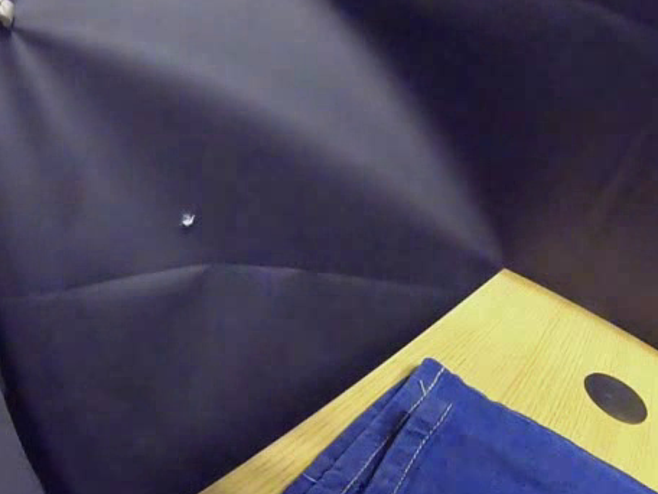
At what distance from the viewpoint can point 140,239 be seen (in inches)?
14.43

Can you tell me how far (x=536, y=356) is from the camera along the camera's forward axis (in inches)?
12.03

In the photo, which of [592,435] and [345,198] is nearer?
[592,435]

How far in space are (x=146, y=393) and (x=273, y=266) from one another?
17.3 centimetres

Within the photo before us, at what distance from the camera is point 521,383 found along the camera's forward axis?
27.5cm

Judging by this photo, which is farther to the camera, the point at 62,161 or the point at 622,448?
the point at 62,161

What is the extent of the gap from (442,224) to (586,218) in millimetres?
122

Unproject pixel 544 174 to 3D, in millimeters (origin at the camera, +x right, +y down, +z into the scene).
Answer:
(166, -73, 330)

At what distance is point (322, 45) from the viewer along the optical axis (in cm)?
33.1

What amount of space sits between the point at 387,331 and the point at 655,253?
0.807 ft

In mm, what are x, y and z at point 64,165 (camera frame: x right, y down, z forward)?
(-206, -88, 327)

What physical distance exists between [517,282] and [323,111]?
235mm

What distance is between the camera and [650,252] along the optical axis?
298 millimetres

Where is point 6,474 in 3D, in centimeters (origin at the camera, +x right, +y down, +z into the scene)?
(-29.3, 21.6, 29.2)

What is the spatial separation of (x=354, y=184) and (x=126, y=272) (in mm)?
209

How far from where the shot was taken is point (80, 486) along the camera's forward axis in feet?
1.15

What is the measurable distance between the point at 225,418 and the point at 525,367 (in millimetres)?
259

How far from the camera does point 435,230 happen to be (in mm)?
386

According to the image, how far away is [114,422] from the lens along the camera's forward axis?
1.189 feet

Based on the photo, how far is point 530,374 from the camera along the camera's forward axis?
0.28m
